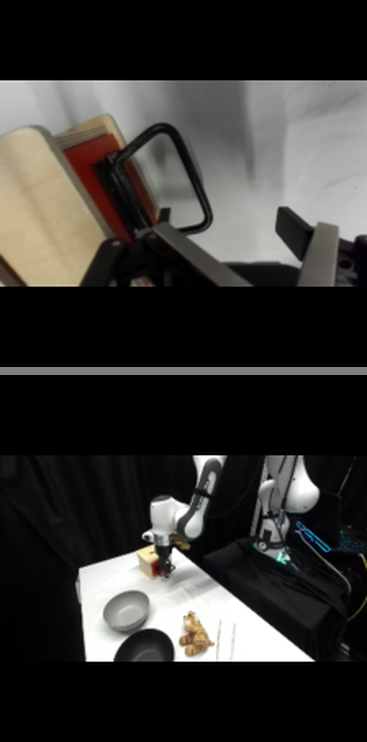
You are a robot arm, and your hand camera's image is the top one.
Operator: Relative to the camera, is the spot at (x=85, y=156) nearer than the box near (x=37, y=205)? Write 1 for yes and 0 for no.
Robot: 0
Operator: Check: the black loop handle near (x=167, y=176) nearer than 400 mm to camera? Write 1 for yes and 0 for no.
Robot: 1
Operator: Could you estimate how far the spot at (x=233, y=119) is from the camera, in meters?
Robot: 0.190 m.
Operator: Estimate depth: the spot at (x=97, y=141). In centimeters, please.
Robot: 16.5 cm.
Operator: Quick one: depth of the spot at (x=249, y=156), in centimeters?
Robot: 20.2 cm.
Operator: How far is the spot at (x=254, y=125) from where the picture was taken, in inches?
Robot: 7.5 in.
